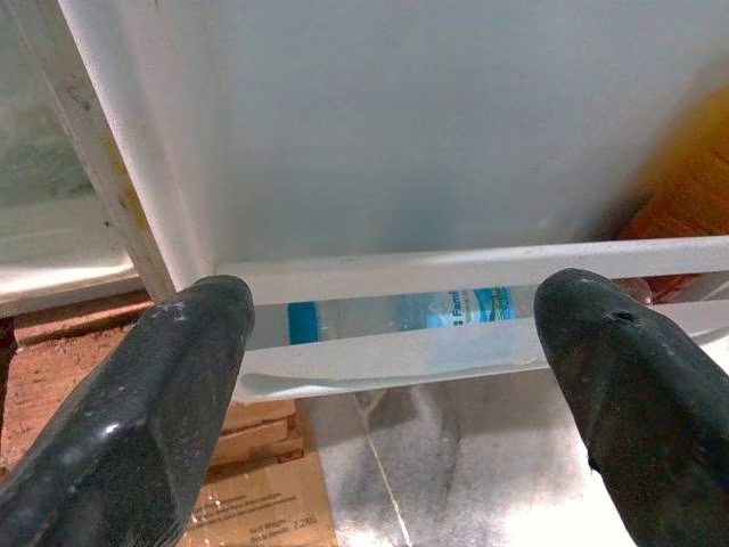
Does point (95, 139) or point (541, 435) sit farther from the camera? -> Point (541, 435) sits farther back.
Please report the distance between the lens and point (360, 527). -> The camera is 55 cm from point (360, 527).
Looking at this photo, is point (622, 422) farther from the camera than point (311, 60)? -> no
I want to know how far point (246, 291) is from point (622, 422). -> The distance is about 7 cm.
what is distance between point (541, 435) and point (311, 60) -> Straight line: 60 cm.
